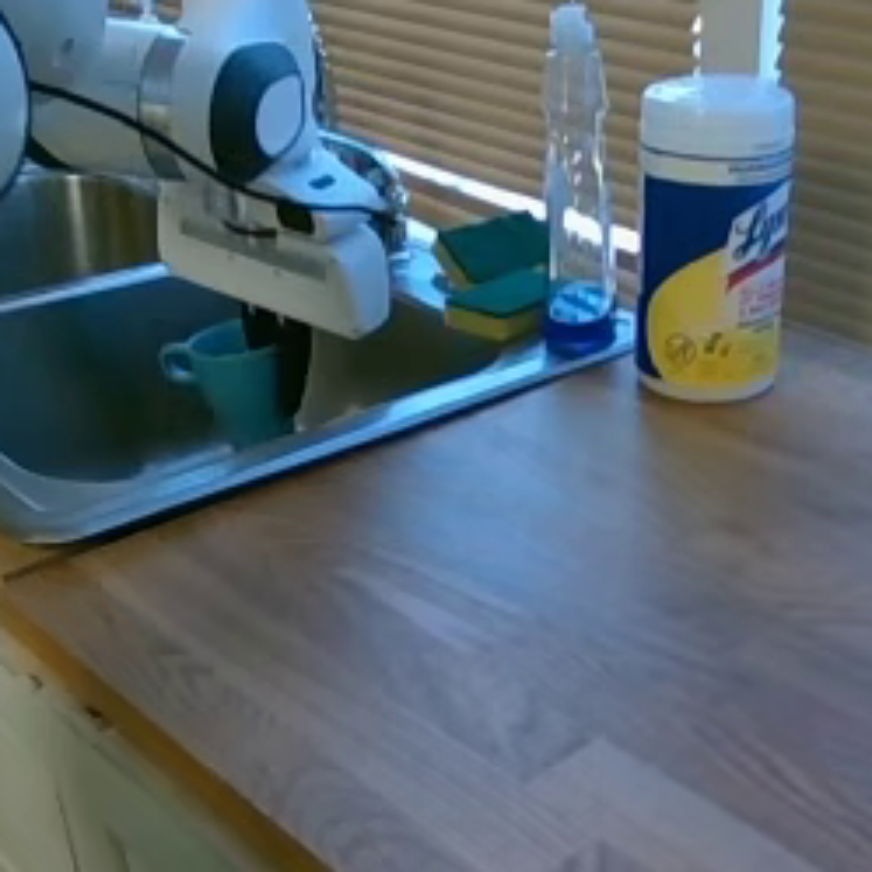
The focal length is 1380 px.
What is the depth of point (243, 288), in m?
1.044
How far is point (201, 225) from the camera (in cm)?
103.7
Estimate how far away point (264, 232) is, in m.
0.989
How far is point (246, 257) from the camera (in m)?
1.024
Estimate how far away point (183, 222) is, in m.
1.042
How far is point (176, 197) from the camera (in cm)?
103.2
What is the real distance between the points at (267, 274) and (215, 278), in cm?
5.9
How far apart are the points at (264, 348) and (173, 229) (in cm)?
11.0
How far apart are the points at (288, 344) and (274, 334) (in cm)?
1.4
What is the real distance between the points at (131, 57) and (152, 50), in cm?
1.4
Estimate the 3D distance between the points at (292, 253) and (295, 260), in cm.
0.5
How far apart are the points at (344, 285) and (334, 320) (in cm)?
3.9
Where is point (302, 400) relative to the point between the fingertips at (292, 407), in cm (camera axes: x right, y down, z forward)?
0.9, -0.5, -0.4
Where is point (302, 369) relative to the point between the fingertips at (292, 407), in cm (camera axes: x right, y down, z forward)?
1.4, -2.7, -2.7
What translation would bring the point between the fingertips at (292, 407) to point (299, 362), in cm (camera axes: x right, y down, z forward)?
1.4, -3.1, -3.6
